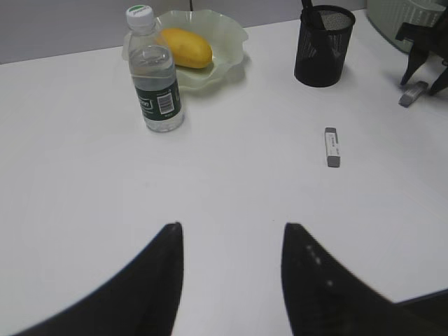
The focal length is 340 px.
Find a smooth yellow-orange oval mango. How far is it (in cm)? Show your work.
Position in the image: (190, 49)
Opposite edges: (182, 65), (189, 32)
Apparent span = sqrt((189 - 182)^2 + (65 - 32)^2) = 34 px
Real span ≈ 5.8 cm
Depth = focal length * real span / apparent span = 340 * 5.8 / 34 = 58.0 cm
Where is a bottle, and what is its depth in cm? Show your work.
Position in the image: (151, 62)
Opposite edges: (131, 72), (174, 64)
Apparent span = sqrt((174 - 131)^2 + (72 - 64)^2) = 44 px
Real span ≈ 5.5 cm
Depth = focal length * real span / apparent span = 340 * 5.5 / 44 = 42.5 cm
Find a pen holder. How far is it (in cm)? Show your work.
Position in the image: (323, 47)
Opposite edges: (298, 43), (346, 49)
Apparent span = sqrt((346 - 298)^2 + (49 - 43)^2) = 48 px
Real span ≈ 7.3 cm
Depth = focal length * real span / apparent span = 340 * 7.3 / 48 = 51.7 cm
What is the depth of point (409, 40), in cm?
49.9
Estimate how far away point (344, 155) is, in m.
0.47
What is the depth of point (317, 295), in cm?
8.0
